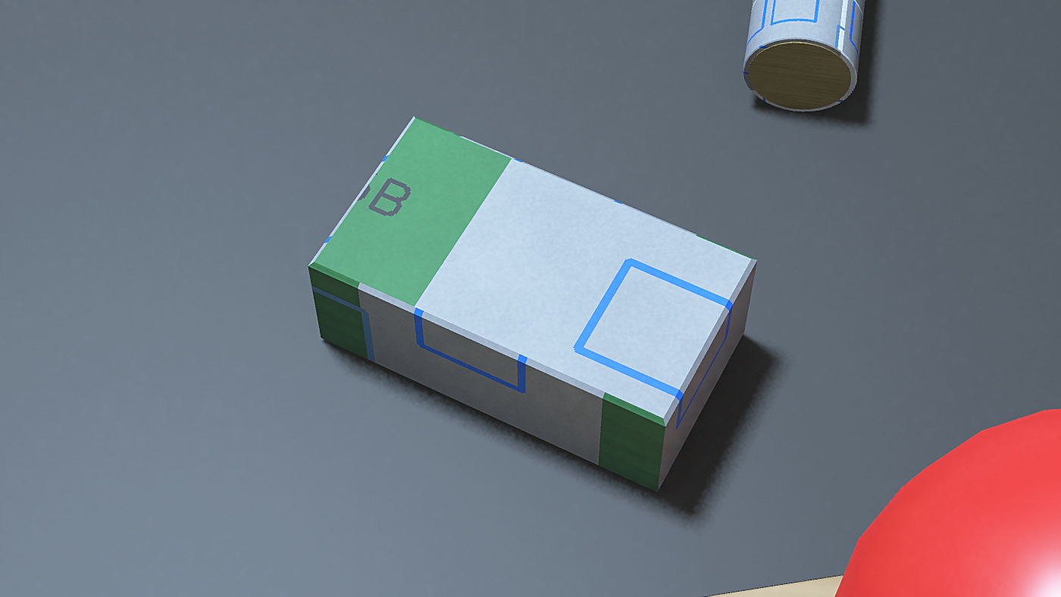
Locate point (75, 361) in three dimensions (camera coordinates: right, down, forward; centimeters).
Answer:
(-7.9, 1.1, 32.6)

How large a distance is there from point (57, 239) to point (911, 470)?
15.7 centimetres

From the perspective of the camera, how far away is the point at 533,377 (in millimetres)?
301

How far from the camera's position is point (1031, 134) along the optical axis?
35.3 cm

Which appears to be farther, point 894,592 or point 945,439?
point 945,439

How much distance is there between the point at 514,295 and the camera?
11.98 inches

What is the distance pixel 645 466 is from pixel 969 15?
0.407ft

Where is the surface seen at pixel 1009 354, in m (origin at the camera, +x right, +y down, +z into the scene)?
(0.083, 0.010, 0.326)

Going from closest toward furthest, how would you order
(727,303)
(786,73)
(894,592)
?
1. (894,592)
2. (727,303)
3. (786,73)

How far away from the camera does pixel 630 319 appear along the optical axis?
0.302 m

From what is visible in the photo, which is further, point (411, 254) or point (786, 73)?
point (786, 73)

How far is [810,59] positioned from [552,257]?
0.226ft

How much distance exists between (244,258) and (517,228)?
56 mm

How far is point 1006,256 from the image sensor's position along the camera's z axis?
1.108 ft

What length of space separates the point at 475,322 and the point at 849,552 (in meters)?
0.072

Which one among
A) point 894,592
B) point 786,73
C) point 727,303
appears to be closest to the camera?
point 894,592

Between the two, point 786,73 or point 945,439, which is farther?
point 786,73

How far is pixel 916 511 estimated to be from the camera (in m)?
0.246

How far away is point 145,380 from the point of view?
32.4 cm

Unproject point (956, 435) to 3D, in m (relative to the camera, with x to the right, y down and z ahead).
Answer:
(0.072, 0.023, 0.318)

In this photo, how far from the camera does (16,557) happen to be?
12.03 inches

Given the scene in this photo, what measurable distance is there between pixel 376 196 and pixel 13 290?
71mm

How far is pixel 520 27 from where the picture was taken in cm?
36.7
